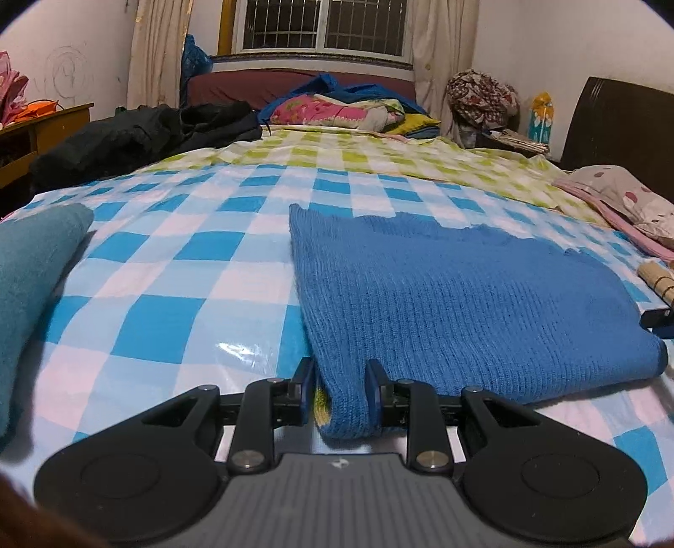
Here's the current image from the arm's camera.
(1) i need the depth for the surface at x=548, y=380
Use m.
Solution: Maybe 0.145m.
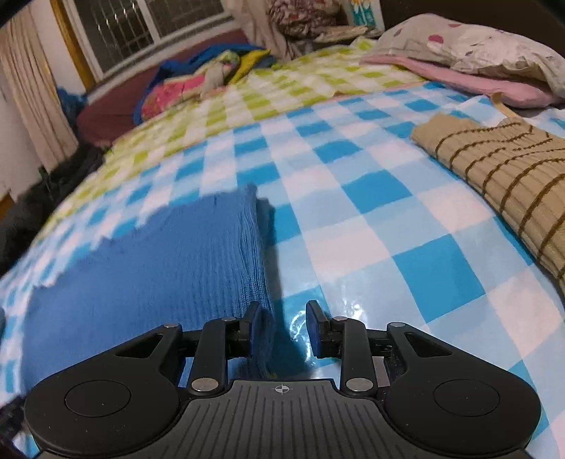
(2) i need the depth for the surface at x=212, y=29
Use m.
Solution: Maybe 1.489m.
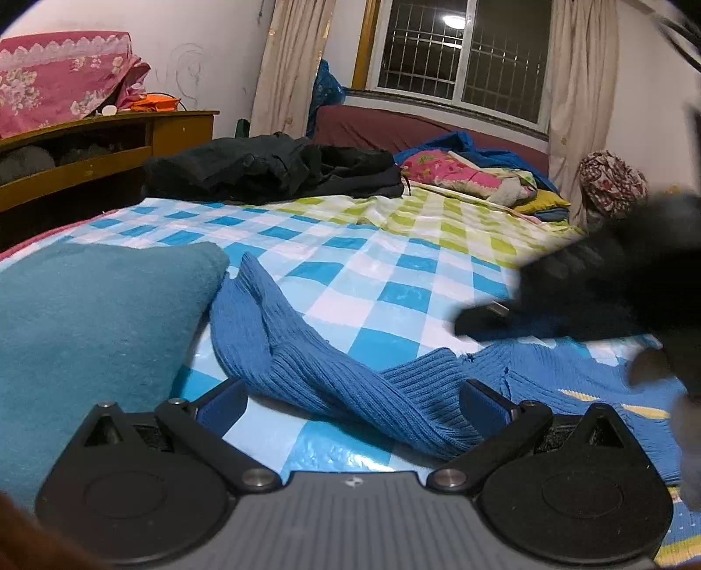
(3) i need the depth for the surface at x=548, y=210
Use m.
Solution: Maybe 1.504m.
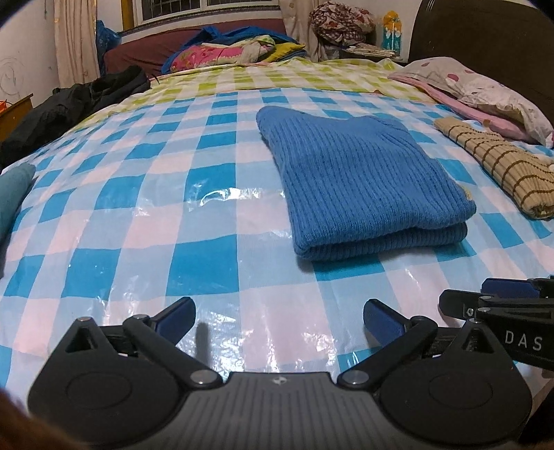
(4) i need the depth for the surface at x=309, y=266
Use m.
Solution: Maybe 0.192m.
